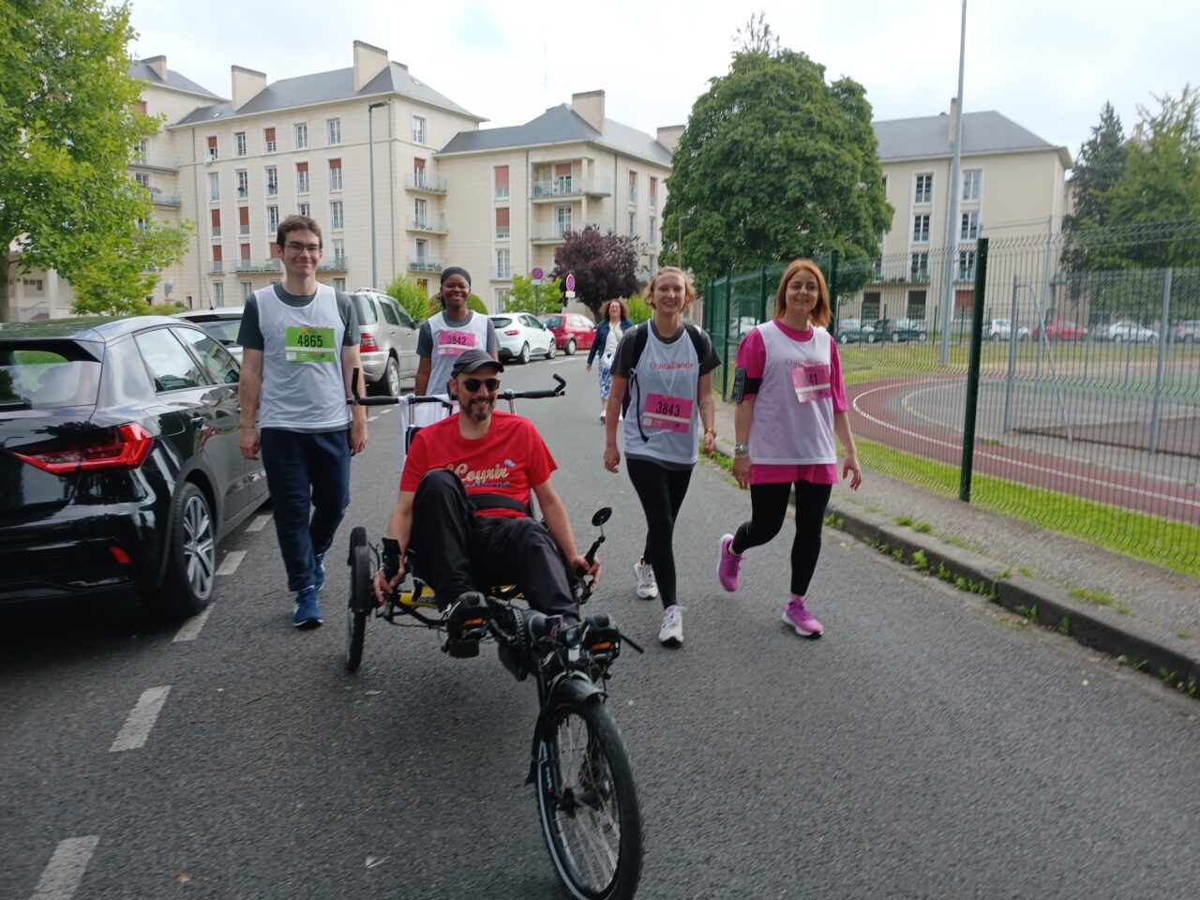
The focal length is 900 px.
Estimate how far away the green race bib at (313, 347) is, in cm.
399.0
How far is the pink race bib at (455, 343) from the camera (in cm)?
530.0
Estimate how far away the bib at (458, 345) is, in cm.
530.0
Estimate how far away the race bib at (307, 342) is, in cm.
399.0
